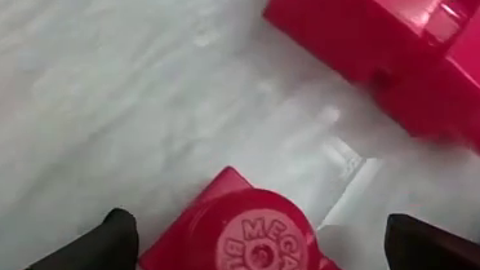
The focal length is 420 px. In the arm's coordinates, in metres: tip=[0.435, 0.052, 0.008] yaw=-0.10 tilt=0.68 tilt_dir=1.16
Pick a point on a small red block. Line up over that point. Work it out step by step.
Small red block: at (261, 259)
Going straight down, the gripper lands at: (262, 239)
Offset right in the picture ≈ -0.008 m
Offset up in the picture ≈ -0.006 m
Picture right, in the arm's axes = (cos(yaw), sin(yaw)) = (cos(-0.10), sin(-0.10)) = (0.995, -0.100)
Picture up, in the arm's axes = (-sin(yaw), cos(yaw)) = (0.100, 0.995)
Move = offset right * picture right + offset up * picture up = -0.008 * (0.995, -0.100) + (-0.006) * (0.100, 0.995) = (-0.009, -0.005) m
Target = tip + move = (0.435, 0.052) + (-0.009, -0.005) = (0.426, 0.047) m
Distance to move = sqrt((-0.009)^2 + (-0.005)^2) = 0.010 m
Lined up already (within 0.02 m)? 0.010 < 0.02, so yes
